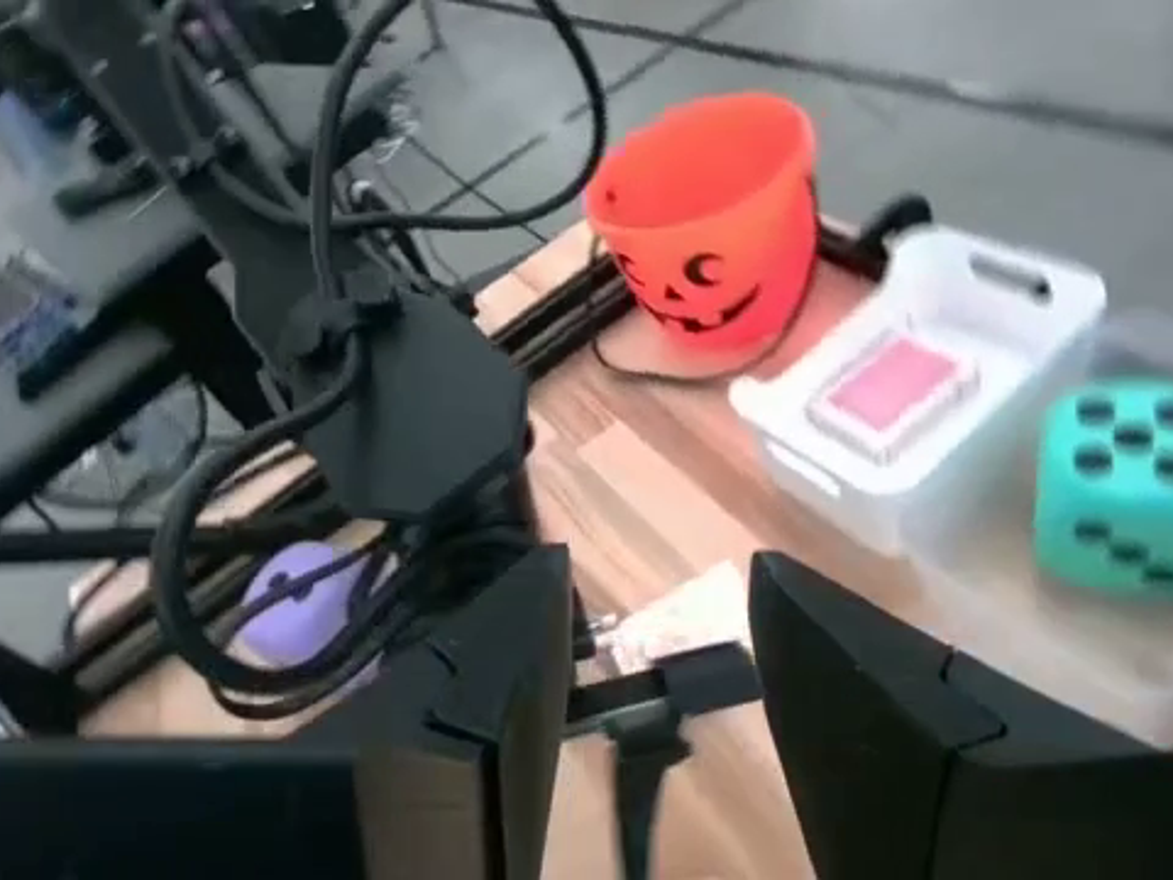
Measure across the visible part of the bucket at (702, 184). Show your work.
Real size ≈ 20.3 cm
Edge pixels: (697, 102), (705, 349)
Apparent size = √((705 − 697)² + (349 − 102)²) = 247 px
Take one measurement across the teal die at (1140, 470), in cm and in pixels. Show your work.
Real size ≈ 10.9 cm
Edge pixels: (1131, 596), (1147, 379)
Apparent size = √((1147 − 1131)² + (596 − 379)²) = 218 px
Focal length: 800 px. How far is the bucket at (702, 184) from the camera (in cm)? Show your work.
Distance from the camera = focal length × real size / apparent size = 800 × 20.3 / 247 = 65.7 cm
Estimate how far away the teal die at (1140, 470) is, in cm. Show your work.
Distance from the camera = focal length × real size / apparent size = 800 × 10.9 / 218 = 40.0 cm
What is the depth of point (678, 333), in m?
0.65
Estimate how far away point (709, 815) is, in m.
0.42
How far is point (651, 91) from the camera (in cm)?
313.2
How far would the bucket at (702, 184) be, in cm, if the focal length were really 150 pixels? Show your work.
Distance from the camera = focal length × real size / apparent size = 150 × 20.3 / 247 = 12.3 cm
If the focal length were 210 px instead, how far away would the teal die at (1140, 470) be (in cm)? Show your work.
Distance from the camera = focal length × real size / apparent size = 210 × 10.9 / 218 = 10.5 cm
